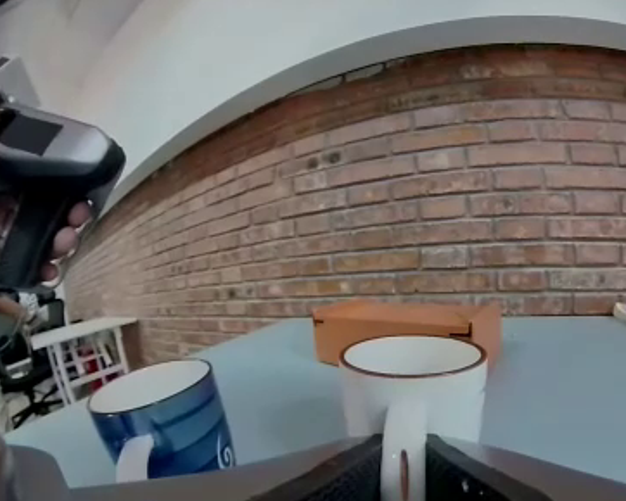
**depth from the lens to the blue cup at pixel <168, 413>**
~11.5 cm

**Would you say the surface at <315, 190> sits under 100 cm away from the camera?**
yes

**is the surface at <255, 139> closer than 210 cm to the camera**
yes

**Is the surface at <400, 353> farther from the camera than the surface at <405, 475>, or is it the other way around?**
the surface at <400, 353>

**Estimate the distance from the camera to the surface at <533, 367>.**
~21.8 cm

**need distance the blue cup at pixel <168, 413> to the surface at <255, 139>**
~90.6 cm

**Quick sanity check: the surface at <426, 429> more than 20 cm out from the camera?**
no

